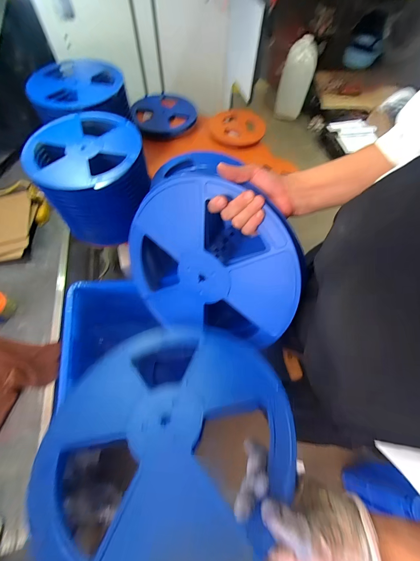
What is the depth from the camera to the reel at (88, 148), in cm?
71.8
